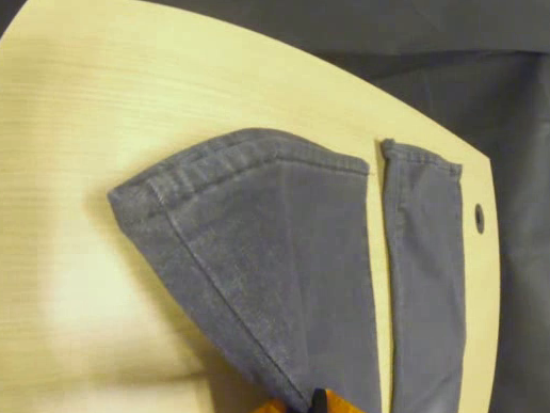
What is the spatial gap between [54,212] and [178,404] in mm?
130

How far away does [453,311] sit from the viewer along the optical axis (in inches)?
16.47

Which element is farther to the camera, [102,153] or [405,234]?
[405,234]

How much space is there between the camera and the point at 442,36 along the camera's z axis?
904 mm

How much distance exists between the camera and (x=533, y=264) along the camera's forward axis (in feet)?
2.505

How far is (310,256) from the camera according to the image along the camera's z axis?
0.726 feet

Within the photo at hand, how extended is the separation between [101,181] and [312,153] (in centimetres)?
14.6

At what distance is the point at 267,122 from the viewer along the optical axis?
9.65 inches

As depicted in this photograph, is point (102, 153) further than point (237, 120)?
No

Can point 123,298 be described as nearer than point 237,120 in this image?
Yes

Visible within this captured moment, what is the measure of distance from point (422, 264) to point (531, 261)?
2.304 feet

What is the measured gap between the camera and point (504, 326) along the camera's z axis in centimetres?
76.4

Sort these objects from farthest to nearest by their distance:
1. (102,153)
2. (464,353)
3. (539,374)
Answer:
(539,374) → (464,353) → (102,153)

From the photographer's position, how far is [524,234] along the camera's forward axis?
80.7 cm

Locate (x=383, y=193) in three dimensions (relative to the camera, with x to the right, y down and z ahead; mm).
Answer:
(108, -17, 332)

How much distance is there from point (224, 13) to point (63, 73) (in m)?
0.843

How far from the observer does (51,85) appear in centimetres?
14.5

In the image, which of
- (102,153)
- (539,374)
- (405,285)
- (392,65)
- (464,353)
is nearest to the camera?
(102,153)

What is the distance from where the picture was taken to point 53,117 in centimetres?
14.6

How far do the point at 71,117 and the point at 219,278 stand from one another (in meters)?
0.123

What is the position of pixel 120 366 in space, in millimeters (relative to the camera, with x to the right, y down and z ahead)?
(-79, 85, 139)

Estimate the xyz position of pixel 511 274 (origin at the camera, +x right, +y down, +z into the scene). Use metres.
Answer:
(0.685, 0.205, 0.801)

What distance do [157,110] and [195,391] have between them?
0.600ft
